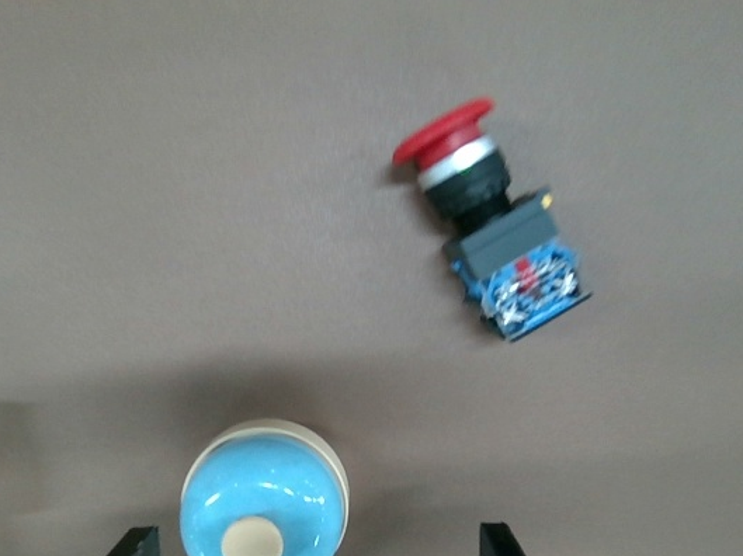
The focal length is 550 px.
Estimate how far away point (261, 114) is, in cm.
20.2
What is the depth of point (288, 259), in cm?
20.7
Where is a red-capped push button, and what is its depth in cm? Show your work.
Location: (444, 135)
Endpoints: (396, 164), (492, 107)
Size in pixels = √((492 − 396)² + (164 − 107)²) = 112 px
Actual size ≈ 3.6 cm
Depth = focal length × actual size ÷ size in pixels = 550 × 3.6 ÷ 112 = 17.7 cm
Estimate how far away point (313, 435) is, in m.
0.21
